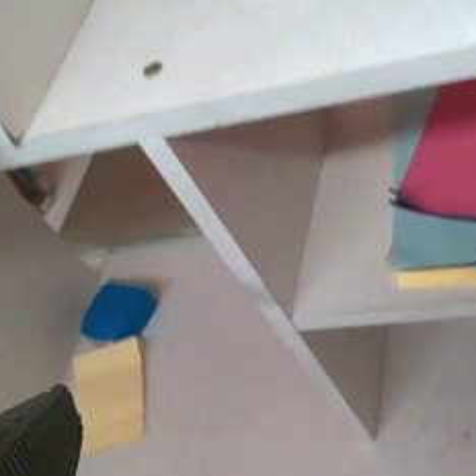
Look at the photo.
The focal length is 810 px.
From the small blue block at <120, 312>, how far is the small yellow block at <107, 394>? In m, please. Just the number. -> 0.062
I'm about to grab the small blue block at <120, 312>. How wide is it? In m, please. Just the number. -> 0.051
